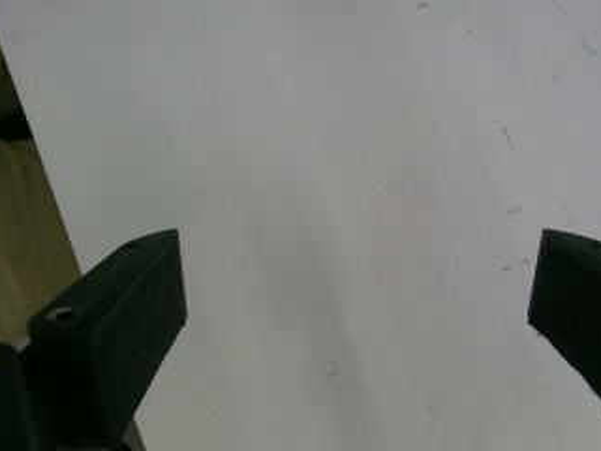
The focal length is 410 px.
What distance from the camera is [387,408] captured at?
20.5cm

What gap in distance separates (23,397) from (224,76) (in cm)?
19.9

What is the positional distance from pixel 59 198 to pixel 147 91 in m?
0.073

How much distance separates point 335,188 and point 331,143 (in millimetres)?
25

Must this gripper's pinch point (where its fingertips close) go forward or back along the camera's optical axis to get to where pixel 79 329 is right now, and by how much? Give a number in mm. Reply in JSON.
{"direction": "back", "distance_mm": 51}

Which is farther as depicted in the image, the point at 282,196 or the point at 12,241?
the point at 12,241

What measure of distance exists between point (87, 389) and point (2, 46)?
0.242 m

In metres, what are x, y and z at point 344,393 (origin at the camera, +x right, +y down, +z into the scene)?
(0.023, 0.085, 0.206)

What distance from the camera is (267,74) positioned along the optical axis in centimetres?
22.3

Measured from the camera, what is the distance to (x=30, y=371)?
0.062 metres

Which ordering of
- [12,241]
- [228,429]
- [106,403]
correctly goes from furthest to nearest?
1. [12,241]
2. [228,429]
3. [106,403]

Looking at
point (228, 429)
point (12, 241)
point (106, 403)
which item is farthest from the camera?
point (12, 241)

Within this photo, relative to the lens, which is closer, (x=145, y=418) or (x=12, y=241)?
(x=145, y=418)

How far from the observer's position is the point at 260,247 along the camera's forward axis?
214 mm

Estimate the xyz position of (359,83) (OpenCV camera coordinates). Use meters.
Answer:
(0.033, -0.078, 0.222)

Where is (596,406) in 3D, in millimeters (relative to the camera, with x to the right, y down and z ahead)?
(153, 94, 203)

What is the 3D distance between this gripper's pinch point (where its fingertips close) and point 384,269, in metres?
0.106

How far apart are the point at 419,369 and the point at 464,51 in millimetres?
175

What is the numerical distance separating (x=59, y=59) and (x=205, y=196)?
0.111 meters

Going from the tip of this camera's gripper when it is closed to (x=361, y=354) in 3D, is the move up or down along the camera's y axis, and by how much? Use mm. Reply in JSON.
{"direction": "down", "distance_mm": 59}

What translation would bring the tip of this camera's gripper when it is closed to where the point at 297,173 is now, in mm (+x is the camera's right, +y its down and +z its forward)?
(-15, -34, 105)

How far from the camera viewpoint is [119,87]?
223mm

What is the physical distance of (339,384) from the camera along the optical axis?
0.206 meters

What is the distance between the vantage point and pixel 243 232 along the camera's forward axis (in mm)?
215

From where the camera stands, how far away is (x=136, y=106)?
0.729 feet

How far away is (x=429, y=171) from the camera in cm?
21.7

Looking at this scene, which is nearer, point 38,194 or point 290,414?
point 290,414
